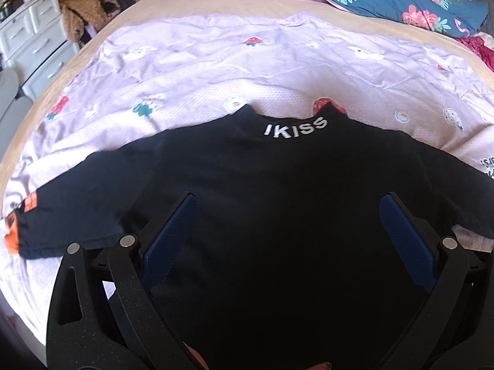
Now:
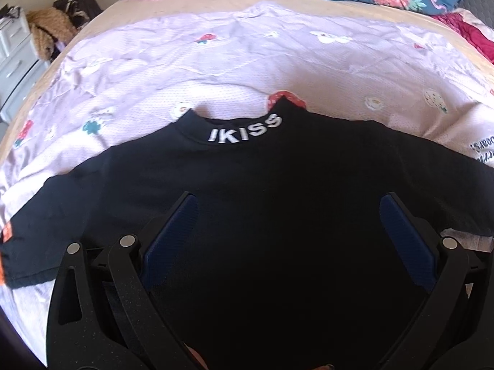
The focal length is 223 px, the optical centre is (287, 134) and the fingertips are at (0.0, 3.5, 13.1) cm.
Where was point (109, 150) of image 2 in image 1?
[163, 133]
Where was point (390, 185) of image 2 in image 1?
[412, 188]
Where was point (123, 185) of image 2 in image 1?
[179, 166]
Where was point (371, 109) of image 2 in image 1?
[399, 121]
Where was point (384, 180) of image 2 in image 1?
[408, 184]
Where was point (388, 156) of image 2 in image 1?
[413, 162]
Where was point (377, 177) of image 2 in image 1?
[404, 178]
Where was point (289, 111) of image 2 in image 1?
[335, 116]
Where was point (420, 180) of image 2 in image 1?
[437, 185]
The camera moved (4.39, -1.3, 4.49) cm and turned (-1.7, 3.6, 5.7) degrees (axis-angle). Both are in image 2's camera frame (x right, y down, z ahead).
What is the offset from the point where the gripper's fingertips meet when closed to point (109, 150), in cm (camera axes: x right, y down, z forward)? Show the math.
Same point in image 1: (163, 133)
Lens distortion: too large to triangulate
Estimated depth ~ 22.7 cm
Right of the camera ~ -23.7 cm
Down from the camera ~ 2.1 cm
From the fingertips = (right, down, depth) - fingertips = (-23.7, 2.1, 22.7) - (0.0, 3.5, 13.1) = (-23.7, -1.4, 9.6) cm
Is that point where the fingertips would close? no
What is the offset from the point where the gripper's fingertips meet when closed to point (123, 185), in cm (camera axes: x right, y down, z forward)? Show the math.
Same point in image 1: (179, 166)
Lens distortion: too large to triangulate
Estimated depth ~ 20.3 cm
Right of the camera ~ -19.2 cm
Down from the camera ~ 6.0 cm
From the fingertips = (right, down, depth) - fingertips = (-19.2, 6.0, 20.3) - (0.0, 3.5, 13.1) = (-19.2, 2.5, 7.2) cm
Is that point where the fingertips would close? no
